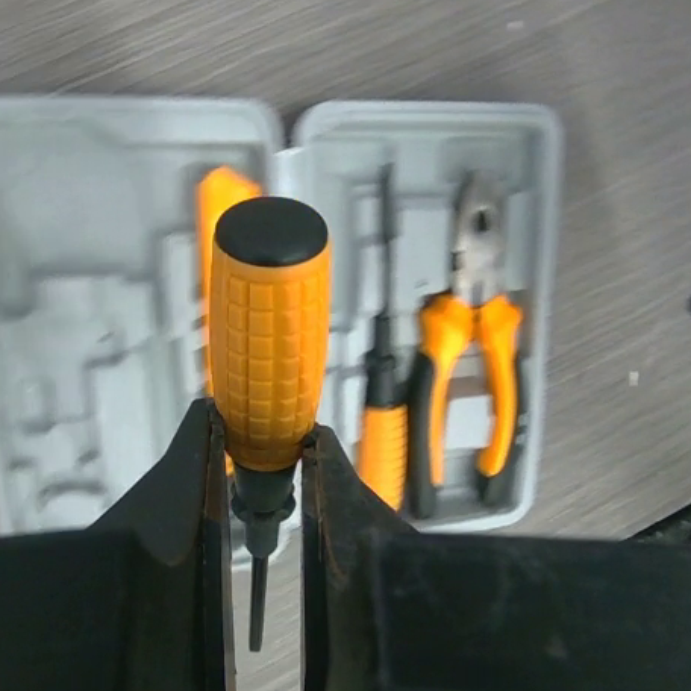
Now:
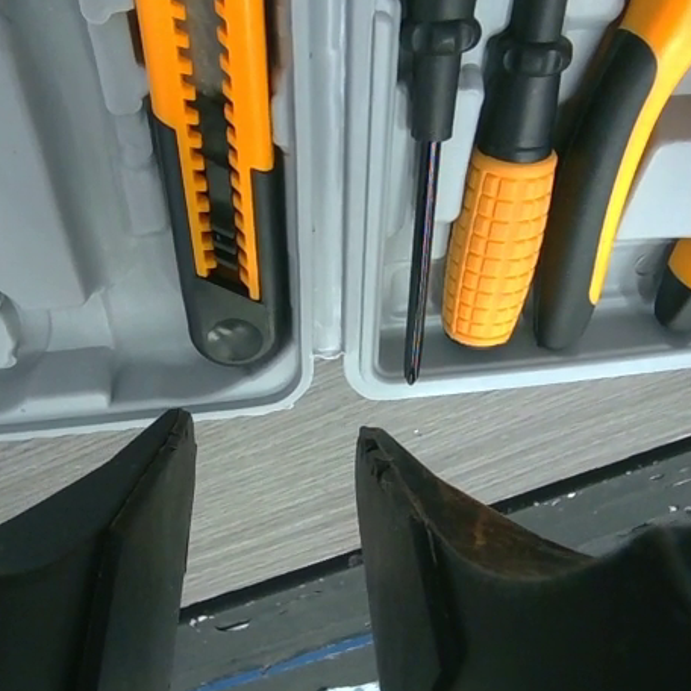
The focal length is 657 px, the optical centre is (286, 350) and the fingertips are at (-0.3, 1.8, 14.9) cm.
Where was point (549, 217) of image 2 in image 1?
[406, 438]
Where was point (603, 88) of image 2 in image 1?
[418, 374]
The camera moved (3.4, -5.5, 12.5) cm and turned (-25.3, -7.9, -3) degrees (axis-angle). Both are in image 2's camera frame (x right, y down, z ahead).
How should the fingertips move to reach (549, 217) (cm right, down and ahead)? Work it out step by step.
Match in image 1: (406, 438)
Lens distortion: small
Without the rotation = (406, 438) rotated by (25.3, 7.9, 3) degrees = (514, 148)
Disparity in y = 148 - 217 = -69 px
Pixels from centre = 148 - 350 = -202 px
Depth = (focal length × move down - pixels from centre × move ahead) / disparity = (657 × (-5.5) - (-202) × 12.5) / (-69) = (-3613.5 - (-2525)) / (-69) = -1088.5 / (-69) = 15.8 cm
Right of the camera = (x - centre x) × depth / focal length = (549 - 286) × 15.8 / 657 = 6.3 cm
Down from the camera = (y - centre y) × depth / focal length = (217 - 350) × 15.8 / 657 = -3.2 cm
Offset = (right, down, depth) - fingertips = (6.3, -3.2, 15.8) - (-0.3, 1.8, 14.9) = (6.6, -5.0, 0.9) cm
Between the fingers? no
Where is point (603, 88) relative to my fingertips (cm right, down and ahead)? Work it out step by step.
Match in image 1: (418, 374)
Lens distortion: too large to triangulate
Depth ≈ 13.9 cm
Right of the camera = (x - centre x) × depth / focal length = (603 - 286) × 13.9 / 657 = 6.7 cm
Down from the camera = (y - centre y) × depth / focal length = (88 - 350) × 13.9 / 657 = -5.5 cm
Offset = (right, down, depth) - fingertips = (6.7, -5.5, 13.9) - (-0.3, 1.8, 14.9) = (7.0, -7.3, -1.0) cm
Between the fingers? no
